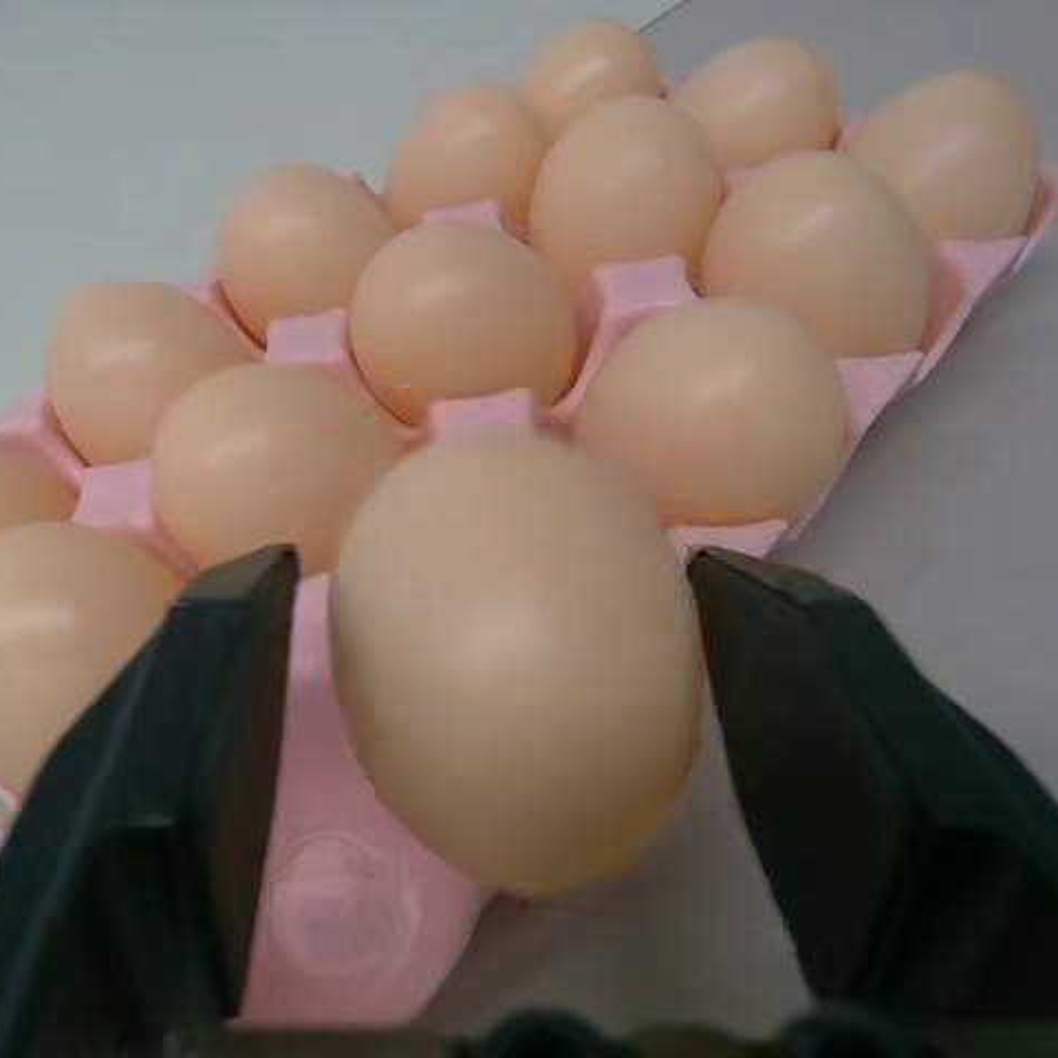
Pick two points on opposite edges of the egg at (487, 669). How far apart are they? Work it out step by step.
True span ~ 4.0 cm
Opposite edges: (338, 693), (697, 636)
Apparent span = sqrt((697 - 338)**2 + (693 - 636)**2) = 363 px
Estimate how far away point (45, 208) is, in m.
0.312
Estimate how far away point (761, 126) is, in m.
0.190
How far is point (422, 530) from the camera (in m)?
0.094
